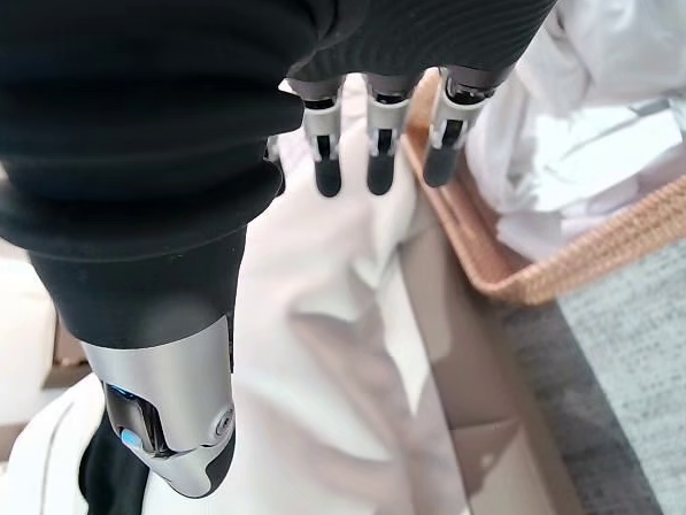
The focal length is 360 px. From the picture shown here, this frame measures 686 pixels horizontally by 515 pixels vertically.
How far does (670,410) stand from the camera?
0.395 m

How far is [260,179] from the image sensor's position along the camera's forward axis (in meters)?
0.062

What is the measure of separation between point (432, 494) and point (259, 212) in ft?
1.206

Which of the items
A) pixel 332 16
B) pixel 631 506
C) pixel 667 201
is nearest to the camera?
pixel 332 16

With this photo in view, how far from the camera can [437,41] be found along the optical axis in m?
0.097

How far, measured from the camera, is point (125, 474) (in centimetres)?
35.7

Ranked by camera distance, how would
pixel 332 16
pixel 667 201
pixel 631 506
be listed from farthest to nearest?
pixel 631 506, pixel 667 201, pixel 332 16

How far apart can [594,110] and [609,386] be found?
12.45 inches

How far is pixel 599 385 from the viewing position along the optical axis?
44.4 centimetres

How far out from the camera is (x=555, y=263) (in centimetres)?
32.7

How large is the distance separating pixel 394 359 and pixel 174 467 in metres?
0.343

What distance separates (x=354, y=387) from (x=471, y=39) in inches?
12.36

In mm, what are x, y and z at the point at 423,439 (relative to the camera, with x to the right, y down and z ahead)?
(81, 181, 352)

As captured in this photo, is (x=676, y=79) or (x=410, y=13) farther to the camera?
(x=676, y=79)

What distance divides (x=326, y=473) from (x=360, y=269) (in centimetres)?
20.6

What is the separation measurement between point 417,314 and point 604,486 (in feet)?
1.007

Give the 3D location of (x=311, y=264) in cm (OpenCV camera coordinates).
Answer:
(-3.2, 0.8, 39.1)

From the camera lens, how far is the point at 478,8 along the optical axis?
8.8 centimetres

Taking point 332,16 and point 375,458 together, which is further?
point 375,458

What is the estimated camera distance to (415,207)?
45.9cm

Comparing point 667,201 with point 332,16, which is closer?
point 332,16

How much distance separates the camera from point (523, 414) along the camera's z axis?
34.8cm

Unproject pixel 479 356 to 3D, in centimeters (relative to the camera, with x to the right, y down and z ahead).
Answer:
(13.8, 10.0, 36.2)
